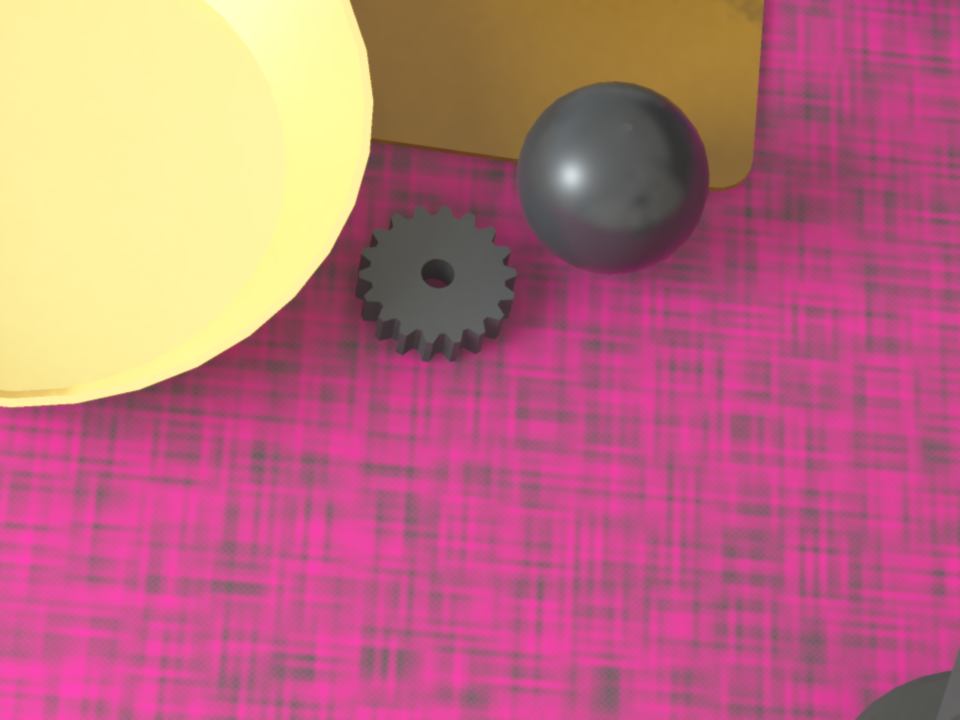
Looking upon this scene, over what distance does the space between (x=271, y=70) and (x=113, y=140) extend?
0.206 feet

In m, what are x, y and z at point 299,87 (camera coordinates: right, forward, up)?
(-0.064, 1.219, 0.096)

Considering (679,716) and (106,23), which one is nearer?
(679,716)

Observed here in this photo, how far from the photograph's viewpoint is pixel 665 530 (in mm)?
1174

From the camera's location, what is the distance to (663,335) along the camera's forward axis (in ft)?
3.970

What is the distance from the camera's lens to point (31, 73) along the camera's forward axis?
122.3 centimetres

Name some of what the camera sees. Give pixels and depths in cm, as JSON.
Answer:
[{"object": "gear", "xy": [425, 305], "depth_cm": 118.8}]

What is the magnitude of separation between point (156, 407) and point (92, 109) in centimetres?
11.7

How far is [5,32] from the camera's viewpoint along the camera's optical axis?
123.0 cm

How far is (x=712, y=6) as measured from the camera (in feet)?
4.183

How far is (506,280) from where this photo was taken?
1197 mm

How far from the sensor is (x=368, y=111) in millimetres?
1183

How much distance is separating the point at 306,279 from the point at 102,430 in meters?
0.088

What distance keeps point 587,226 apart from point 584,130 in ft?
0.106

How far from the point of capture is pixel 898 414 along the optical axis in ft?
3.956

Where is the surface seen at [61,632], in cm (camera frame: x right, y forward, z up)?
(-13.7, 113.2, -8.9)

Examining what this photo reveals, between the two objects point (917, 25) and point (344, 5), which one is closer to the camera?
point (344, 5)

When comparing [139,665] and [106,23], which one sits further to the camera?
[106,23]
